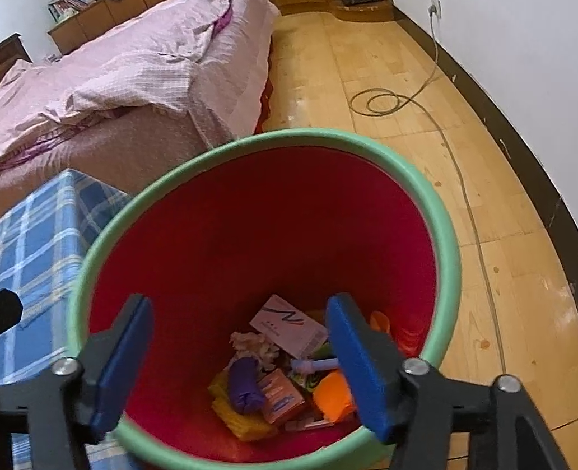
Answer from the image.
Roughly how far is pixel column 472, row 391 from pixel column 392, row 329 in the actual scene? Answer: About 26.2 cm
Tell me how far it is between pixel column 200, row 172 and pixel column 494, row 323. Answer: About 70.5 cm
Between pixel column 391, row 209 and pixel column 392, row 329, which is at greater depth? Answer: Pixel column 392, row 329
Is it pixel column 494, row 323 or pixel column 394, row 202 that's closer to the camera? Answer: Pixel column 394, row 202
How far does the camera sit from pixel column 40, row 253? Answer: About 29.6 cm
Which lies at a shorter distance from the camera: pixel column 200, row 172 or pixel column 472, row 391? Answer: Pixel column 472, row 391
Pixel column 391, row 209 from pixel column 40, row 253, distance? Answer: About 34.1 cm
